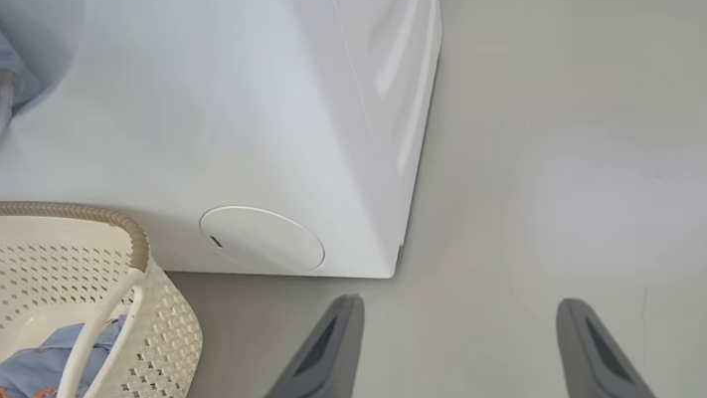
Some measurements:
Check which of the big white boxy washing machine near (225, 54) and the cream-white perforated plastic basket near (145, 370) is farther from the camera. The cream-white perforated plastic basket is farther.
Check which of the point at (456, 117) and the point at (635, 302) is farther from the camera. The point at (456, 117) is farther.
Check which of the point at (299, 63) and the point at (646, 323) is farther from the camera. The point at (646, 323) is farther.
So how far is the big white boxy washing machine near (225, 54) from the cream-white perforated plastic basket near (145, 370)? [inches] ~9.5 inches
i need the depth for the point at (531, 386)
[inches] The depth is 14.4 inches.
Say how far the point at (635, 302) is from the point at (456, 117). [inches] Best guess: 11.8 inches.
